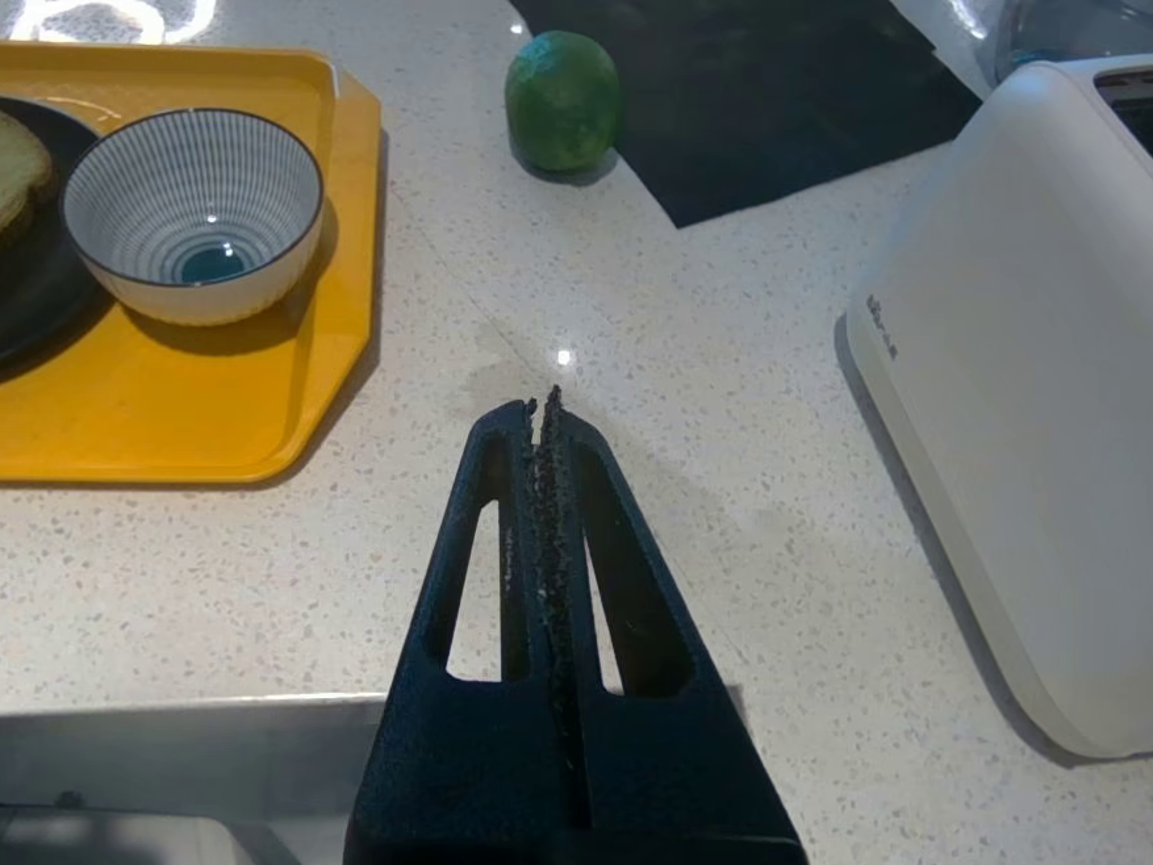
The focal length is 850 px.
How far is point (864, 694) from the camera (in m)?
0.341
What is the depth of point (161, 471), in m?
0.365
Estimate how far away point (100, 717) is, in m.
0.327
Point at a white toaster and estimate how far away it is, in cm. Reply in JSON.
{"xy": [1069, 326], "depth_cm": 28.0}
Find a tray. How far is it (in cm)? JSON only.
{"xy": [158, 405], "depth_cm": 39.2}
